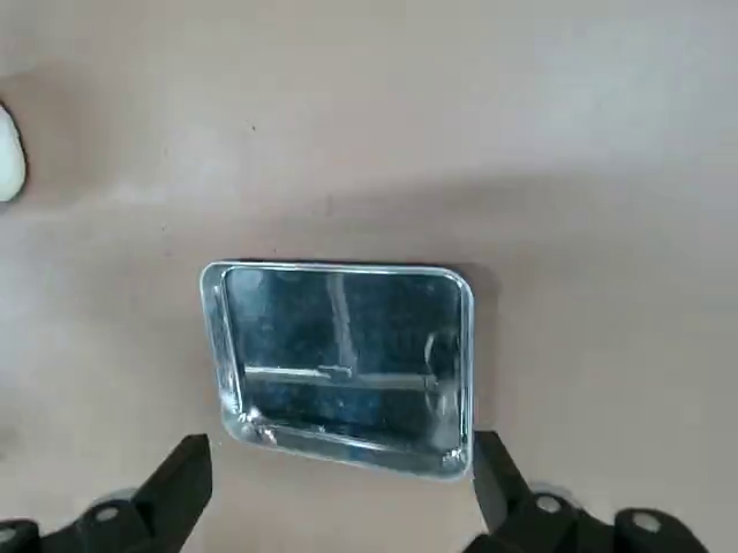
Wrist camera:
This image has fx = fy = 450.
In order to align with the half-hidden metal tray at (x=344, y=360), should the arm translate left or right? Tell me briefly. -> It's left for the half-hidden metal tray.
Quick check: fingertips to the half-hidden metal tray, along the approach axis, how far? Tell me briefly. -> Close to 0.271 m.
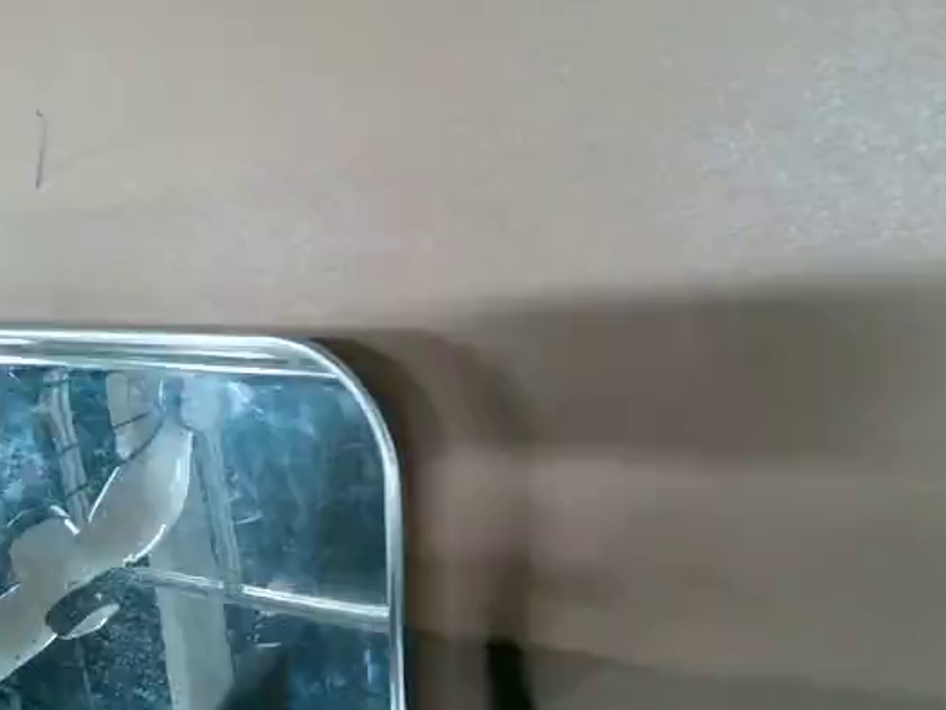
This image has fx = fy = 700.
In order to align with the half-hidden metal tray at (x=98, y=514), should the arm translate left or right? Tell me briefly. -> It's left for the half-hidden metal tray.
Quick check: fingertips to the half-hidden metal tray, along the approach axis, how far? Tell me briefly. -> Close to 0.056 m.
